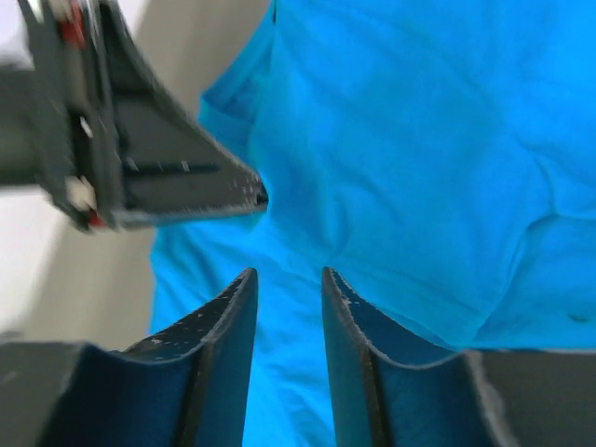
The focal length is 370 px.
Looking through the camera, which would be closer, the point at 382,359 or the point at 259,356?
the point at 382,359

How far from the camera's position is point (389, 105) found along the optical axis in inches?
7.69

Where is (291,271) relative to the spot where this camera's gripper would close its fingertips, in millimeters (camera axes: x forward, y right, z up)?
(78, -1, -8)

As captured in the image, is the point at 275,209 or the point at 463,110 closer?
the point at 463,110

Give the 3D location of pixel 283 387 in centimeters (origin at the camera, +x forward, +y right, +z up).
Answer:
(22.2, -0.9, -9.8)

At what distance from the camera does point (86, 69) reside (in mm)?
152

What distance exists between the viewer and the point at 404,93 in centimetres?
19.2

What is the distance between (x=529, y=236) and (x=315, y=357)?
0.130 m

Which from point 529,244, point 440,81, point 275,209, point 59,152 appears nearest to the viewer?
point 59,152

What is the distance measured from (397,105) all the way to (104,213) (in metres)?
0.152

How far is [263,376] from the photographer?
0.230 meters

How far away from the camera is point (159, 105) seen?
0.172 metres

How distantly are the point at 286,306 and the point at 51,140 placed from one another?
15.0cm

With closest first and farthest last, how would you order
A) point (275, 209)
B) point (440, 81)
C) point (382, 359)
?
point (382, 359) < point (440, 81) < point (275, 209)

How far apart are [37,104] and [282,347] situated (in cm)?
17.5

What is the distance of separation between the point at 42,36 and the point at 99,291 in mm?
258

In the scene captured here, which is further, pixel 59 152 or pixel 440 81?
pixel 440 81

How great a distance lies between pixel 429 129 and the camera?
0.183m

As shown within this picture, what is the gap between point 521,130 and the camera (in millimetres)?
164

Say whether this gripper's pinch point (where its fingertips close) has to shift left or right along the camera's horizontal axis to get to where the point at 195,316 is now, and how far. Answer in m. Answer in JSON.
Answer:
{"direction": "left", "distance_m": 0.023}

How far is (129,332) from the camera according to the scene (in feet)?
1.024

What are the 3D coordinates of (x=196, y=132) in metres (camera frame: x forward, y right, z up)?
(0.181, -0.051, 0.047)

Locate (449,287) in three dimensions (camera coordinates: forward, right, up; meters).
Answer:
(0.177, 0.074, -0.029)

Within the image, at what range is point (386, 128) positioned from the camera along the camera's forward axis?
7.68 inches

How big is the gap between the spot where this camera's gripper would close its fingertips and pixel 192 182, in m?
0.071

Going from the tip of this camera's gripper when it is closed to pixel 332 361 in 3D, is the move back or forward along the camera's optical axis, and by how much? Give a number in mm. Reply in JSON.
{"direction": "back", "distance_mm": 37}
